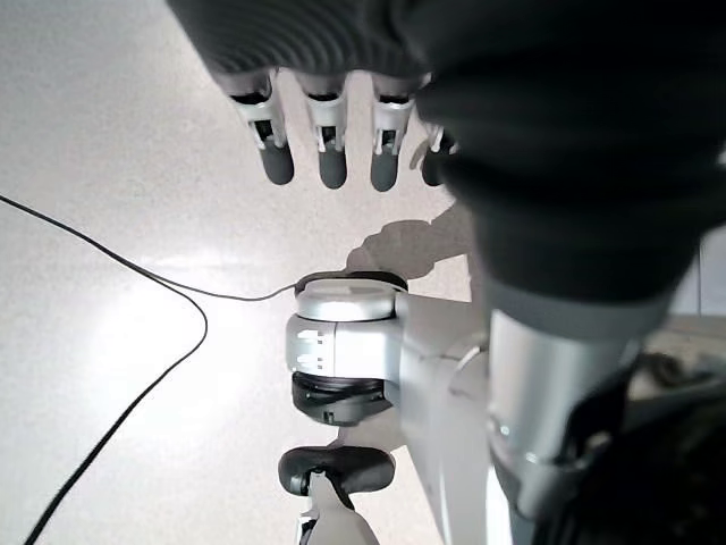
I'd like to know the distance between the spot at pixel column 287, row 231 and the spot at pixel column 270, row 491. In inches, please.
About 17.5 in.
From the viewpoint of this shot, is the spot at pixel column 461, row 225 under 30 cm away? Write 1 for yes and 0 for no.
0
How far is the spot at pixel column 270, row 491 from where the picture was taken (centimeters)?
I'd say 59.5 cm.
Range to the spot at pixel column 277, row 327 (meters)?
0.608 m from the camera.
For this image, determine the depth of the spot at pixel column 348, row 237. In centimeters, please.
It's about 63.8 cm away.
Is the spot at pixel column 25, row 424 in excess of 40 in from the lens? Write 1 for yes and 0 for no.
0
